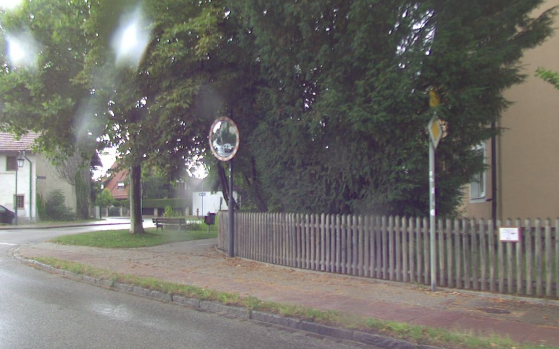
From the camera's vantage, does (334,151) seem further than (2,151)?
No

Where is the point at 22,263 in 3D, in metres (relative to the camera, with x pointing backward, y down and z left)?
(-10.86, 2.07, 6.14)

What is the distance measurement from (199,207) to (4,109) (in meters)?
40.2

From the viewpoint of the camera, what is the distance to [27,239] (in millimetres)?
18933

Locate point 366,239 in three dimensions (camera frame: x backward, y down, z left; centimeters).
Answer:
(-828, 105, -140)

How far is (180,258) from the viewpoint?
11116 mm

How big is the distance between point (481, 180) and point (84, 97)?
1387cm

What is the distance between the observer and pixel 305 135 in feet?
29.1

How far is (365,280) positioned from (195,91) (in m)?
4.68

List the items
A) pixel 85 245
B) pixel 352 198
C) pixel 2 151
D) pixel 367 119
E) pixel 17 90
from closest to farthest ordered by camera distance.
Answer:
pixel 367 119 < pixel 352 198 < pixel 17 90 < pixel 85 245 < pixel 2 151

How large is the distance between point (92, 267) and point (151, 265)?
123 centimetres

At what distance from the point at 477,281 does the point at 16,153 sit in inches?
1306

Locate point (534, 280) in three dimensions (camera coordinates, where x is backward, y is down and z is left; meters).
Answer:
(-6.83, 1.35, -3.25)

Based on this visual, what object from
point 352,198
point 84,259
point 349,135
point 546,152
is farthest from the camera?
point 546,152

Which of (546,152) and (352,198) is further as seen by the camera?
(546,152)

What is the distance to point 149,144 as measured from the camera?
12.9 m

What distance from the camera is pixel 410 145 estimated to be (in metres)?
7.73

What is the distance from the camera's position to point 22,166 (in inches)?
1135

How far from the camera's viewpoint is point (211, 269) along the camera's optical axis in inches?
368

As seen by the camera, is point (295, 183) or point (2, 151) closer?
point (295, 183)

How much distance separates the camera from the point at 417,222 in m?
8.50

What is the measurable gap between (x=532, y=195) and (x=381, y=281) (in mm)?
6215

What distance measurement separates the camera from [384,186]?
838 centimetres
